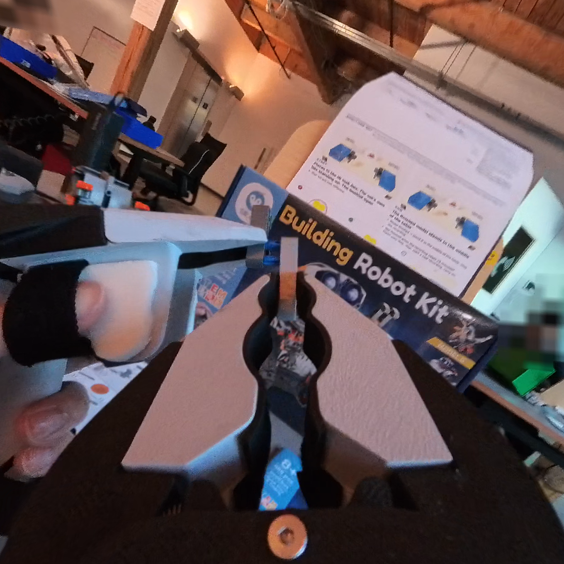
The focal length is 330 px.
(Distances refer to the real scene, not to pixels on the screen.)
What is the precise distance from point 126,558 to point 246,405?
1.32 inches

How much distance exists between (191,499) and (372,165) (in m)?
0.493

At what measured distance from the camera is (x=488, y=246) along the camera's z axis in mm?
441

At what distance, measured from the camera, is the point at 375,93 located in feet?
1.715

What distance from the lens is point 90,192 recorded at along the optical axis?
39.9 cm

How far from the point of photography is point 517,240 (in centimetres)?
368.8

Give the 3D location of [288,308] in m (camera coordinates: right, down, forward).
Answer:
(0.004, 0.012, 0.139)

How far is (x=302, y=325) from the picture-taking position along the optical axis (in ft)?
1.196

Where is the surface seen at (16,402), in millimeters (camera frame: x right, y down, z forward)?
(-104, 49, 133)

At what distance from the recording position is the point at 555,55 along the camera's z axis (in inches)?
129.03

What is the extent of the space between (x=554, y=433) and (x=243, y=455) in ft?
6.180

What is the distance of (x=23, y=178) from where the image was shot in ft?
1.762

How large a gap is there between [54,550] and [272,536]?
0.034 meters

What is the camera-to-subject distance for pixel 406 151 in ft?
1.585

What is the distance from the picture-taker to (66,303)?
0.120m

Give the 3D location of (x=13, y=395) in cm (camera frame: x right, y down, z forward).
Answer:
(-10.6, 4.6, 13.4)

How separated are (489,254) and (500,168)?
0.425 ft
